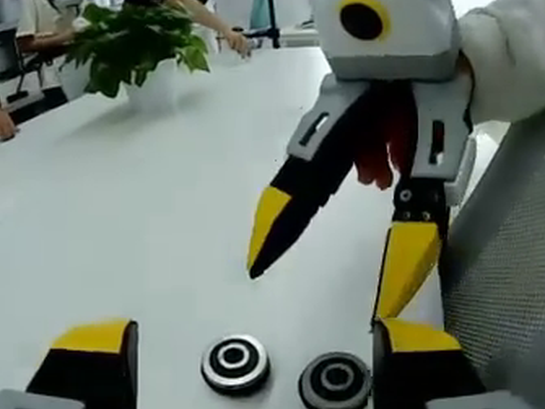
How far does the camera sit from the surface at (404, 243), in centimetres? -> 14.1
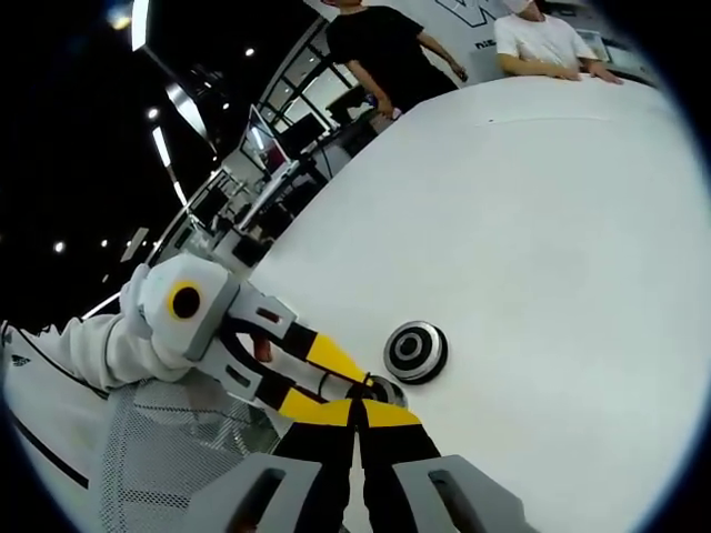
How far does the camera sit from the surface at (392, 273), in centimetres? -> 23.2
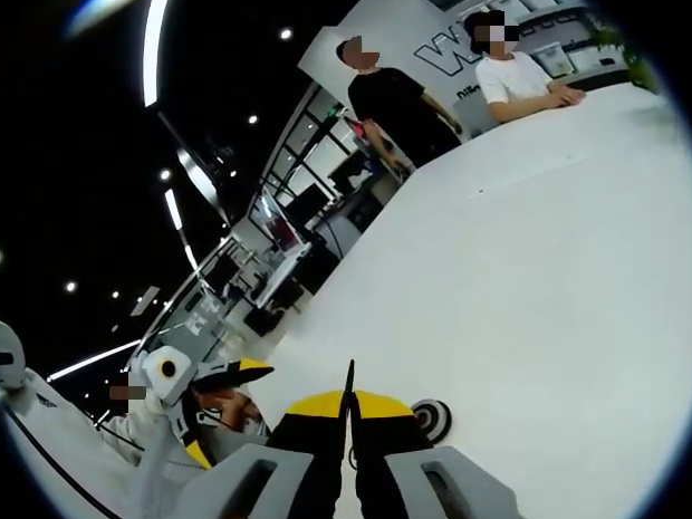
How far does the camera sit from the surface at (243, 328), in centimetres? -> 266.4
